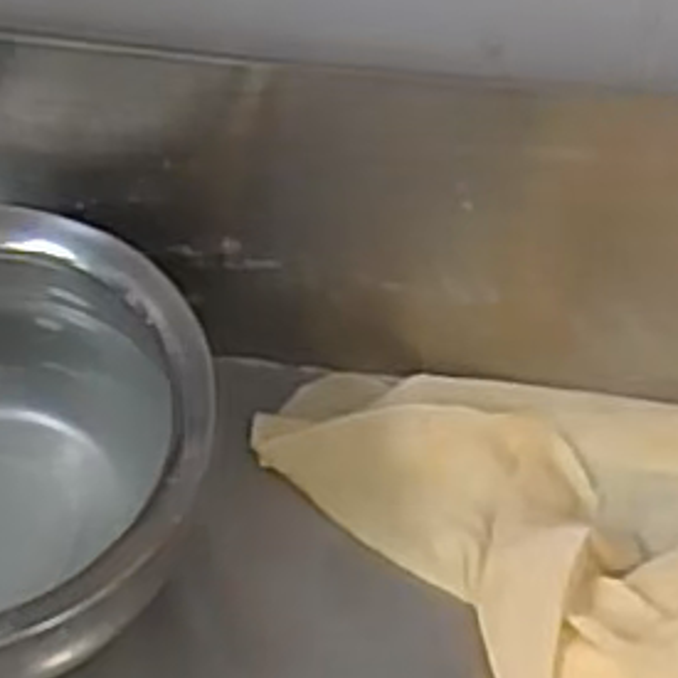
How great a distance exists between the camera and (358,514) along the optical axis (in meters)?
0.794

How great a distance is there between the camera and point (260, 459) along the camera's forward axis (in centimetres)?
81.1

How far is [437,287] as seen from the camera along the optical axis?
0.797 meters

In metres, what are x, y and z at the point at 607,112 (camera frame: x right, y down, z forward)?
(0.133, -0.113, 0.719)

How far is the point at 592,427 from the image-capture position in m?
0.823

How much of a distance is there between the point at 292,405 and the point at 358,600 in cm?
13.2

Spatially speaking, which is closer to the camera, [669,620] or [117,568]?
[117,568]

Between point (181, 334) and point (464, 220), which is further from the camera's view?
point (464, 220)

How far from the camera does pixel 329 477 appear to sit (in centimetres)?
80.7

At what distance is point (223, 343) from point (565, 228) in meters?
0.225

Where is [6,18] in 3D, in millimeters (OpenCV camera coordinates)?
(-176, -170, 733)

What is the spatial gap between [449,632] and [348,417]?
147 mm

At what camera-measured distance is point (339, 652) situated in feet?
2.452

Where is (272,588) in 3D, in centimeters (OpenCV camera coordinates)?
(-3.7, 13.8, 76.8)

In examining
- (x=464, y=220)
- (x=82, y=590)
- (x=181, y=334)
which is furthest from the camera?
(x=464, y=220)

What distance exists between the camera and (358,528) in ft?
2.584

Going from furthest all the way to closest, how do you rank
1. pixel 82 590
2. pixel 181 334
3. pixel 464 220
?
pixel 464 220, pixel 181 334, pixel 82 590

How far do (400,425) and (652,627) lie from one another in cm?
19.3

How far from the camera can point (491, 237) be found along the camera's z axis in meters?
0.773

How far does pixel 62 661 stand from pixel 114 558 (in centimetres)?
9.8

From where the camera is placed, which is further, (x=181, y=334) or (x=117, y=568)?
(x=181, y=334)

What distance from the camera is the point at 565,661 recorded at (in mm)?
703

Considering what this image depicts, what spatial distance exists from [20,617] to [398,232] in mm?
308
